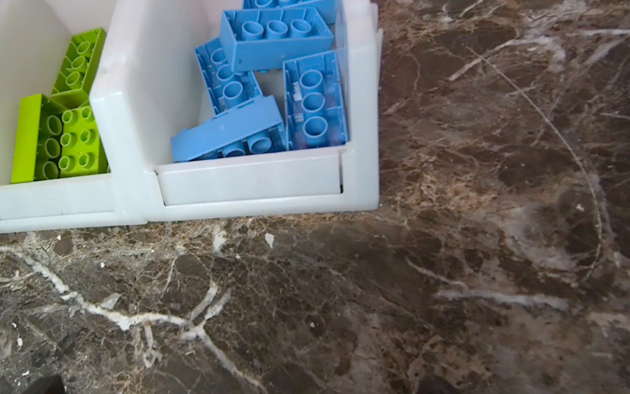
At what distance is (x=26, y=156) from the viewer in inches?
7.63

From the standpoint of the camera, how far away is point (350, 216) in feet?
0.645

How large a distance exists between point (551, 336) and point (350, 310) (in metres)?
0.078

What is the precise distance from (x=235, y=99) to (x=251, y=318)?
0.117 m

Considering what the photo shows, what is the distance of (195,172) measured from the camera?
0.544 ft

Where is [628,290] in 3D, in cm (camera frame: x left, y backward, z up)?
(-12.1, -17.2, -3.5)

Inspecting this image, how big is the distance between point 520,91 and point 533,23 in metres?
0.047

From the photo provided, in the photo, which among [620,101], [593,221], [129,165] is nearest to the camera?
[129,165]

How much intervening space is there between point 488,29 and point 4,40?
312 millimetres

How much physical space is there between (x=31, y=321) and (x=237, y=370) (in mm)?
141

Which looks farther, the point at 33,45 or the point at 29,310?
the point at 33,45

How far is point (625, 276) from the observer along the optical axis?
17.4 cm

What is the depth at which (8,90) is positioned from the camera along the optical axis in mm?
199

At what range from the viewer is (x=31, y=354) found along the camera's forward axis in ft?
0.593

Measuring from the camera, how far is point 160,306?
7.32 inches

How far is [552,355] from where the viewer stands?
164 mm

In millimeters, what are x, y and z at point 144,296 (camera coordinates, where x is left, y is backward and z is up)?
(99, -189, -55)

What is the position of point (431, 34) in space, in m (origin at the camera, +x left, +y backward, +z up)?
(-0.069, -0.241, 0.095)

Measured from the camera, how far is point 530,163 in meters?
0.199

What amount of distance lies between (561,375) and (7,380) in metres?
0.278

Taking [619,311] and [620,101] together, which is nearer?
[619,311]

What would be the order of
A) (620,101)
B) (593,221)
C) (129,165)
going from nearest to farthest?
(129,165)
(593,221)
(620,101)

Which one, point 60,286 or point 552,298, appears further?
point 60,286
